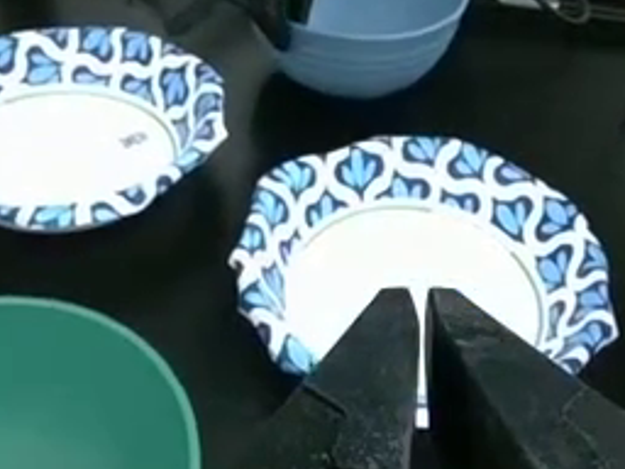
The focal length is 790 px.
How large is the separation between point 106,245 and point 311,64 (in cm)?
16.4

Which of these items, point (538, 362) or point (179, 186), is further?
point (179, 186)

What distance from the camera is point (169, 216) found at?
0.448 m

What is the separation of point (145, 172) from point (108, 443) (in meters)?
0.200

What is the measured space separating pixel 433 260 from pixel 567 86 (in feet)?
0.770

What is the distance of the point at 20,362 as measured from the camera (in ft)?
0.996

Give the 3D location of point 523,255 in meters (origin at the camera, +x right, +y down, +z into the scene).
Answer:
(0.111, 0.011, 0.412)

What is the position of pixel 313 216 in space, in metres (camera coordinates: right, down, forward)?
(0.001, -0.010, 0.419)

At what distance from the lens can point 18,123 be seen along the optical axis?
484 millimetres

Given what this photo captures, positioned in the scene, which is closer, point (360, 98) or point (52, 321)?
point (52, 321)

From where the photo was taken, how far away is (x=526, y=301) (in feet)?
1.302

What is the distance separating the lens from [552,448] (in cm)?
6.4

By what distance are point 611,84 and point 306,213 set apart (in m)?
0.300

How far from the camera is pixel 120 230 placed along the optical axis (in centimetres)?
43.7

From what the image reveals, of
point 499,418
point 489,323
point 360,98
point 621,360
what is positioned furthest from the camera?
point 360,98

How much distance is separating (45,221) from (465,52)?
1.169ft

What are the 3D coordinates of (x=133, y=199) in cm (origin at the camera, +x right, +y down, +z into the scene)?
(-8.7, -1.8, 39.3)

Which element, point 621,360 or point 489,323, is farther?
point 621,360

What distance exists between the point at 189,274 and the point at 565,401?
35.4 cm

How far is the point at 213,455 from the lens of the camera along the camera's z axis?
34.0cm

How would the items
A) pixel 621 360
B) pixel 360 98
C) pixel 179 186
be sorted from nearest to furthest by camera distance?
1. pixel 621 360
2. pixel 179 186
3. pixel 360 98

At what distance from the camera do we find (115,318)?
0.392 metres

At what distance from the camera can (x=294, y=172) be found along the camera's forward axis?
16.03 inches
